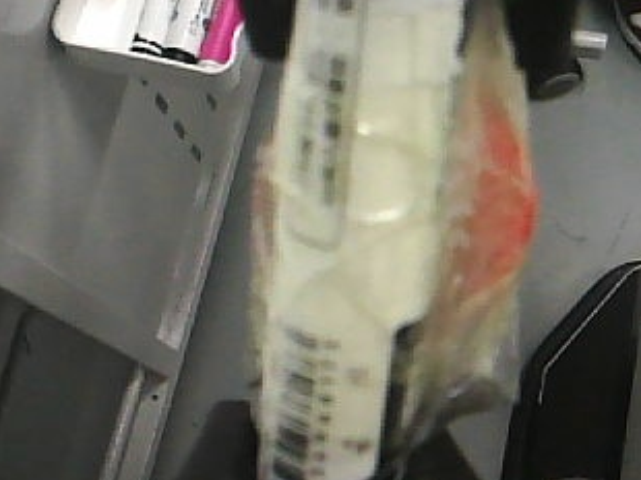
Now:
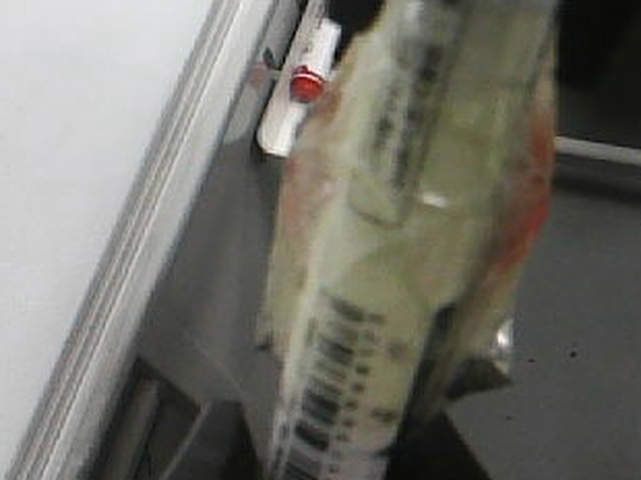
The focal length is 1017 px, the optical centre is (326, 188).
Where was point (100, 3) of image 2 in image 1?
out of view
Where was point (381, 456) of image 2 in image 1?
moved
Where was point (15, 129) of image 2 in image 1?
out of view
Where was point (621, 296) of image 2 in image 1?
hidden
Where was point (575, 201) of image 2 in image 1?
hidden
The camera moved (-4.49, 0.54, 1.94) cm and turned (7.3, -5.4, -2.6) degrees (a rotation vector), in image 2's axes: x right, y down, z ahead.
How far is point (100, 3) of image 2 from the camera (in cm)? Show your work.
Same point in image 1: out of view, so can't triangulate
Depth by eye ≈ 28.2 cm
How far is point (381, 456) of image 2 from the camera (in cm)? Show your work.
Same point in image 1: it moved, so can't triangulate
Depth by eye ≈ 10.0 cm
